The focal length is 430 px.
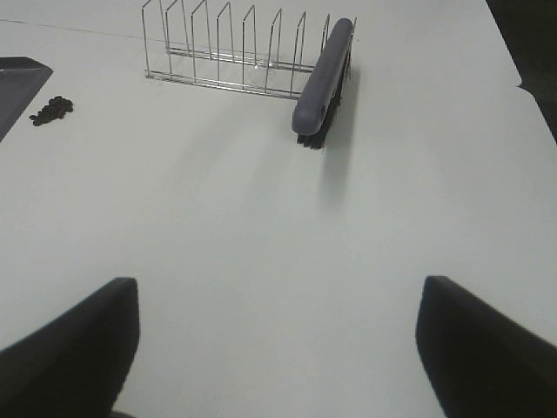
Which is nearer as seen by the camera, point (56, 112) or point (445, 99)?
point (56, 112)

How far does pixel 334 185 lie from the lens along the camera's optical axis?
52.4cm

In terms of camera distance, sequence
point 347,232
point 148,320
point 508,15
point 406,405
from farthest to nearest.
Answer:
point 508,15 → point 347,232 → point 148,320 → point 406,405

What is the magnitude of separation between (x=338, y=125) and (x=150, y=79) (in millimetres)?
291

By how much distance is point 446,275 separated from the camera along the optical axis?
0.441m

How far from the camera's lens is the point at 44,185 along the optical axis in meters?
0.495

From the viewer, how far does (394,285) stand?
1.409ft

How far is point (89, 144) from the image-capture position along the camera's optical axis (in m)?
0.546

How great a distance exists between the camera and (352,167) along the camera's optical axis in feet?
1.795

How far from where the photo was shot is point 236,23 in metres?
0.803

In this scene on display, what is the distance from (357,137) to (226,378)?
1.177ft

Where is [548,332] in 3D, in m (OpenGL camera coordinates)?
(0.248, -0.127, -0.403)

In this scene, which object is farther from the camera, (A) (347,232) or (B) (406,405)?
(A) (347,232)

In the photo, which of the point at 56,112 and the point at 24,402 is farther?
the point at 56,112

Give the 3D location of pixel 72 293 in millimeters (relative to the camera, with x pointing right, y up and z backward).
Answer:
(-190, -91, -405)

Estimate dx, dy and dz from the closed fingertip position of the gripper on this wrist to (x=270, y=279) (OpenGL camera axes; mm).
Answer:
(-8, -53, -305)

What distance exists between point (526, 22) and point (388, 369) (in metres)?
2.773

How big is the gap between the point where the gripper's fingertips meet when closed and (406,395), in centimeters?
29.1

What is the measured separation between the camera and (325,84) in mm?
464

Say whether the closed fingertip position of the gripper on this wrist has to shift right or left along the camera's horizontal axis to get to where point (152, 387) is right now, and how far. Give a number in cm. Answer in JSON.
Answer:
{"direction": "left", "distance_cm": 10.1}

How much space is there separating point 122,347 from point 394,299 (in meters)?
0.352

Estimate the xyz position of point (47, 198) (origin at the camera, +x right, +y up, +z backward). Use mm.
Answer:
(-252, -5, -480)

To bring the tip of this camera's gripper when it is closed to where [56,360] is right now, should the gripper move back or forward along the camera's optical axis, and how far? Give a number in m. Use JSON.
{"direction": "back", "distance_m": 0.043}

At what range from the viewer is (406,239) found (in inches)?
18.56

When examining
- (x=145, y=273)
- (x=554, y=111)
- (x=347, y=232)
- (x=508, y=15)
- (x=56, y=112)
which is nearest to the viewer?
(x=145, y=273)

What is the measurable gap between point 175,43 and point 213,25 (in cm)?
9.2

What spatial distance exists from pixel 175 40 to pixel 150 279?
0.477 m
